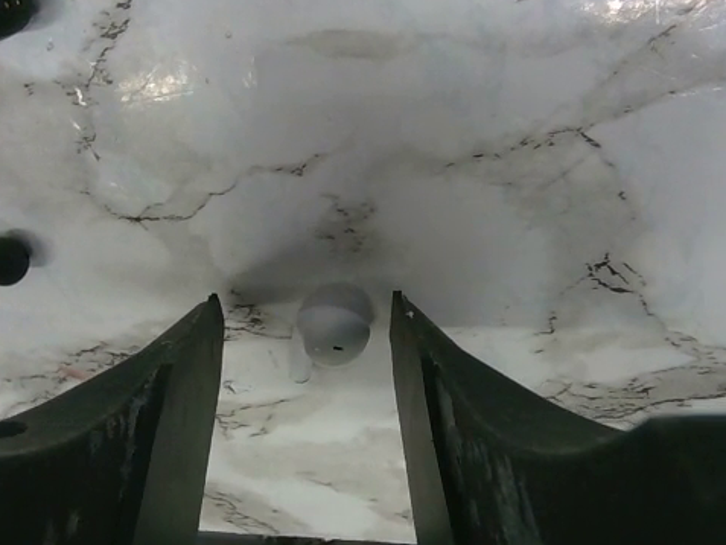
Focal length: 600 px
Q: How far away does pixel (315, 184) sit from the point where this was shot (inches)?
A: ~5.2 inches.
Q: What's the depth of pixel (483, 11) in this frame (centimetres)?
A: ~10.4 centimetres.
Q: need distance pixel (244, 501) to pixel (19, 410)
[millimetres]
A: ~85 millimetres.
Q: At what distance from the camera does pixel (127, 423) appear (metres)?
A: ~0.081 metres.
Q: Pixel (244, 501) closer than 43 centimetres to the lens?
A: Yes.
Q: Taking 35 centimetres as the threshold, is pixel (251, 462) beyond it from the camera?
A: No.
